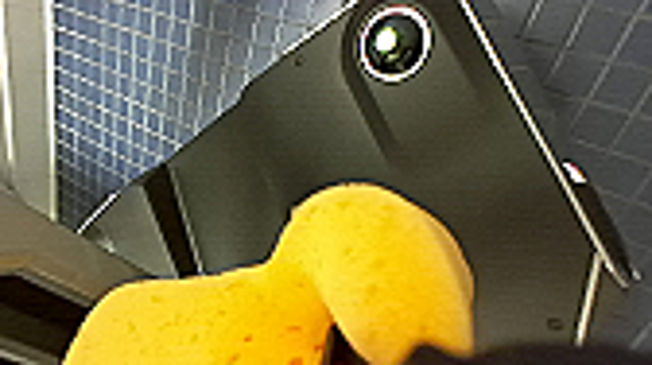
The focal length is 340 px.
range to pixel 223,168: 43 centimetres.
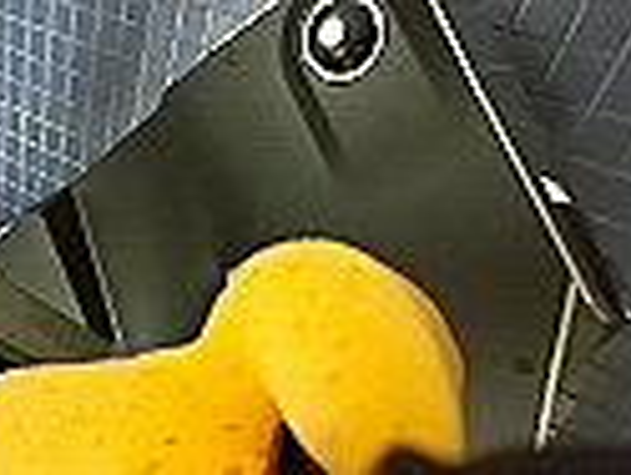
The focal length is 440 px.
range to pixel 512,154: 27 centimetres.
